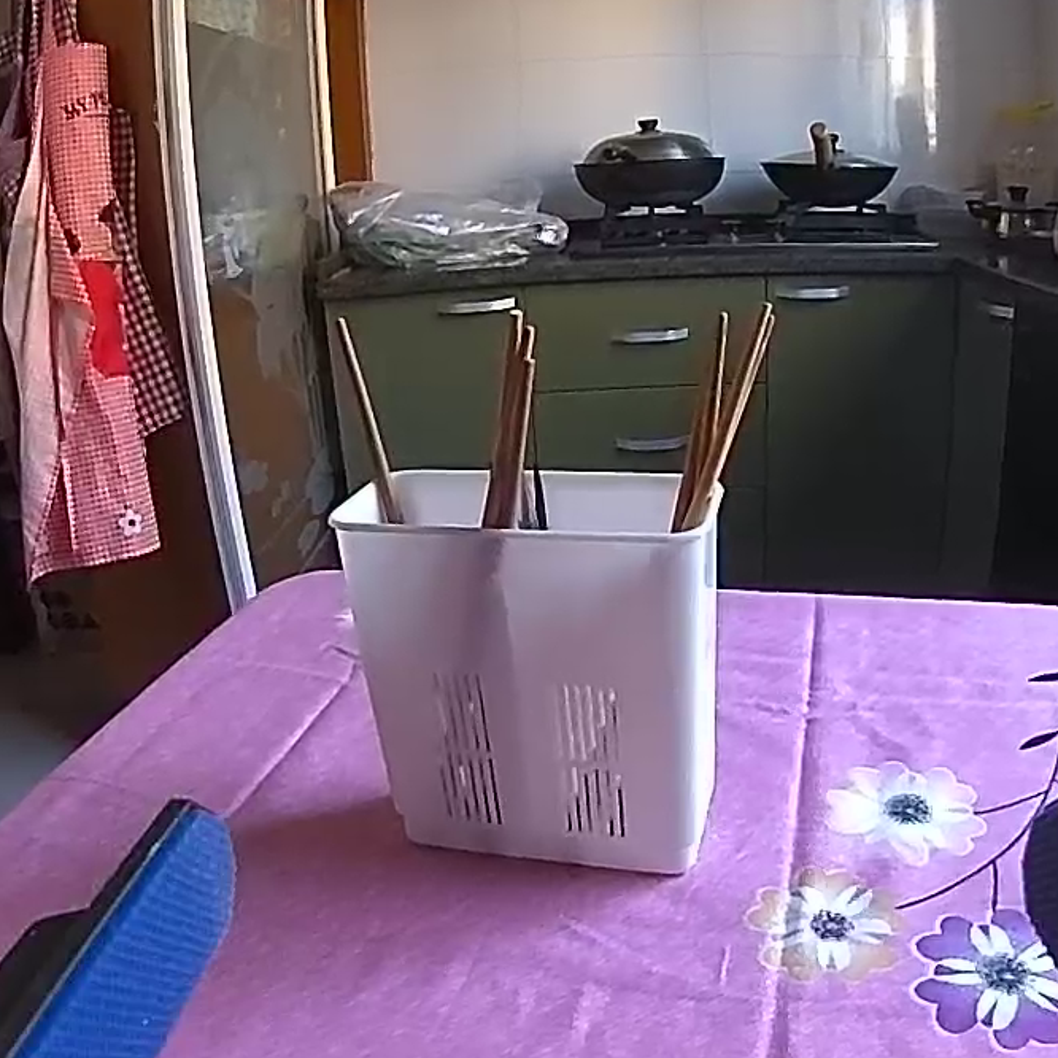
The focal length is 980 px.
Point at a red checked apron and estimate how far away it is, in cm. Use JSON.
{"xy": [81, 461], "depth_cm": 124.7}
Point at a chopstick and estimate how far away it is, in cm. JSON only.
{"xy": [725, 432], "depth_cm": 35.3}
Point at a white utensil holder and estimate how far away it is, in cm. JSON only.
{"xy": [540, 669], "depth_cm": 36.3}
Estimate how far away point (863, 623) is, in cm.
59.3
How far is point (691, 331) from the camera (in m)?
1.885
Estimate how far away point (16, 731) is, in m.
1.767
